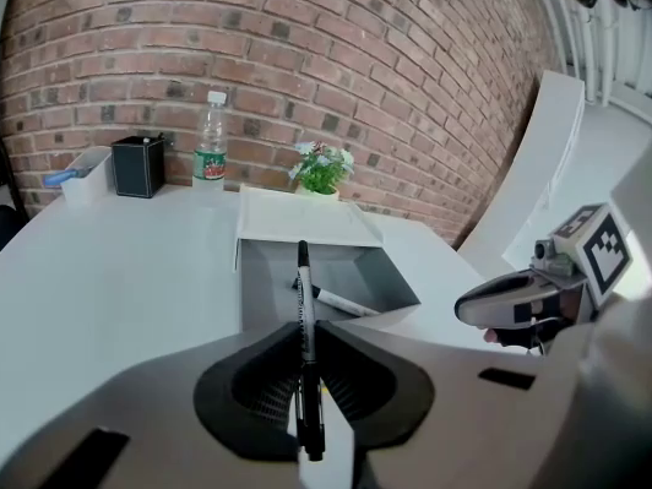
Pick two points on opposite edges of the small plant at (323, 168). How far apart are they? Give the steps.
Physical span ≈ 11.0 cm
Edges: (300, 162), (347, 175)
Span in pixels = √((347 − 300)² + (175 − 162)²) = 49 px
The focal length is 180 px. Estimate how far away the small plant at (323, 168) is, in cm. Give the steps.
Distance = focal length × physical span ÷ span in pixels = 180 × 11.0 ÷ 49 = 40.4 cm
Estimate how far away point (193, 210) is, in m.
0.35
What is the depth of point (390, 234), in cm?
53.3
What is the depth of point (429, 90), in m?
0.44
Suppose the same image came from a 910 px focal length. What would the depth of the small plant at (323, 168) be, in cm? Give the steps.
Distance = focal length × physical span ÷ span in pixels = 910 × 11.0 ÷ 49 = 204.3 cm
